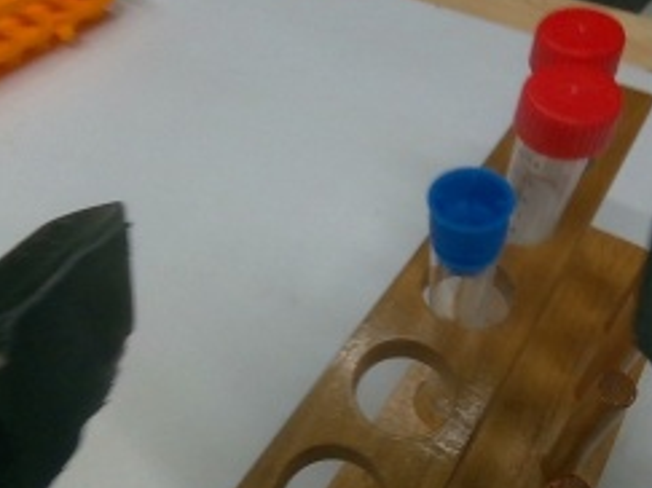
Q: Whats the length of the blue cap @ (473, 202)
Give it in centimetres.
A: ~2.0cm.
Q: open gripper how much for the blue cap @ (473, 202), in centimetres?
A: ~1.4cm.
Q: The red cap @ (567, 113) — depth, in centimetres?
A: ~11.9cm.
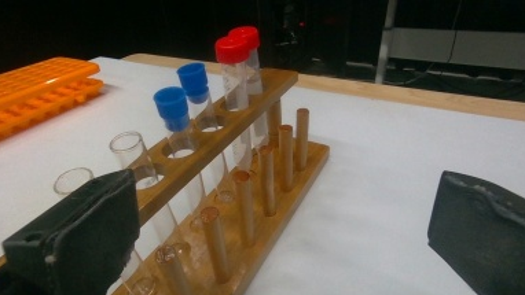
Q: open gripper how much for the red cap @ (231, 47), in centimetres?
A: ~1.9cm.
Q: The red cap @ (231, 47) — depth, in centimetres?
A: ~17.9cm.
